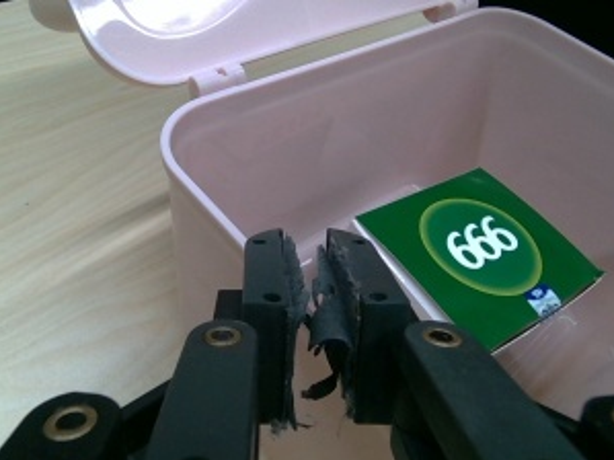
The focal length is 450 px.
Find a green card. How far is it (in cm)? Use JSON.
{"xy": [495, 263], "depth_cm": 18.8}
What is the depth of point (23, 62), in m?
0.357
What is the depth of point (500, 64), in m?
0.246
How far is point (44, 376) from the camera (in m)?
0.213
